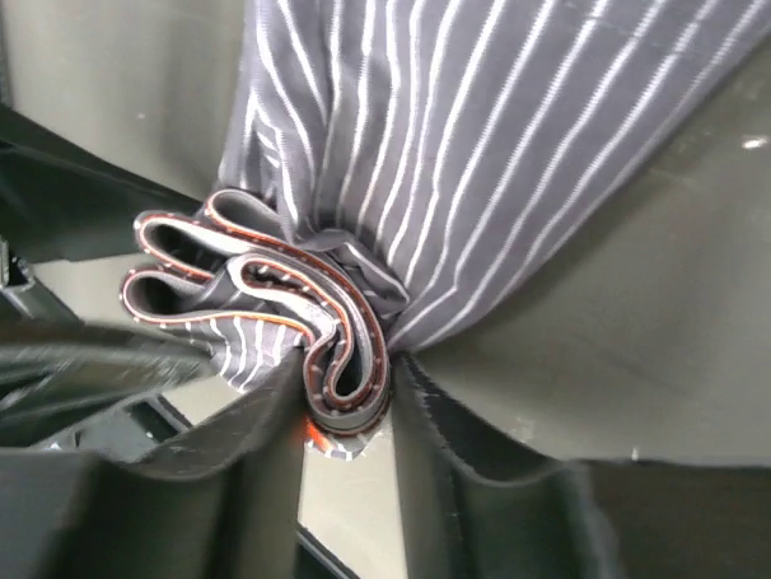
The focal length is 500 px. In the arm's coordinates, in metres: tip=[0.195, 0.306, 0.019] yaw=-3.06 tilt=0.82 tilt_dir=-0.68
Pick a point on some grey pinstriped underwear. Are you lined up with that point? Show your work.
Grey pinstriped underwear: at (438, 126)
Where the gripper would land if lowered straight down: (373, 343)
Gap right in the image ~ 0.025 m
Gap up in the image ~ 0.066 m
Image right, in the arm's axes = (cos(yaw), sin(yaw)) = (cos(-3.06), sin(-3.06)) = (-0.997, -0.082)
Image up, in the arm's axes = (-sin(yaw), cos(yaw)) = (0.082, -0.997)
Move = gap right * image right + gap up * image up = 0.025 * (-0.997, -0.082) + 0.066 * (0.082, -0.997) = (-0.020, -0.068) m
Goal = tip + move = (0.195, 0.306) + (-0.020, -0.068) = (0.175, 0.238) m
Length of the move = sqrt((-0.020)**2 + (-0.068)**2) = 0.071 m
Lined up (within 0.02 m)? 0.071 >= 0.02, so no
